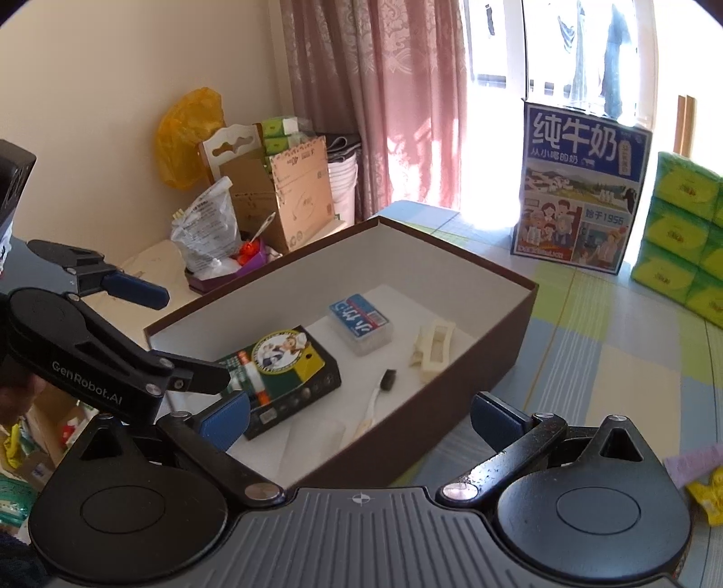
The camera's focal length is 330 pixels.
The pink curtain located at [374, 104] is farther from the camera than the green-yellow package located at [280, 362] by 41 inches.
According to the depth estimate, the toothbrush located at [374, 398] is 14 inches from the camera.
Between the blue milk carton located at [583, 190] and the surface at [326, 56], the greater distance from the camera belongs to the surface at [326, 56].
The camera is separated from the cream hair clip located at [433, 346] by 15 inches.
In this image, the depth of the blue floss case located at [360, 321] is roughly 17 inches.
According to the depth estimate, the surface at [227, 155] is 52 inches from the camera.
